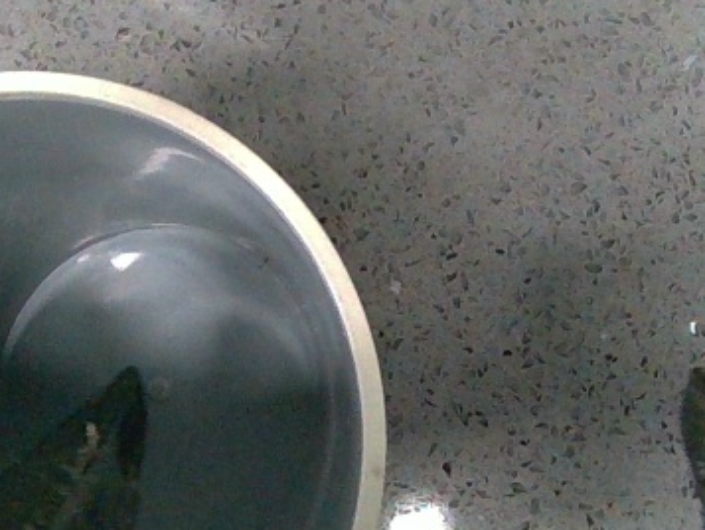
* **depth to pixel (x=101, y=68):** 7 inches.
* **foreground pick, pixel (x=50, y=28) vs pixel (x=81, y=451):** Pixel (x=81, y=451).
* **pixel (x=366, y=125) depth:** 7 inches.
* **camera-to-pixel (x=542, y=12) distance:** 8 inches.
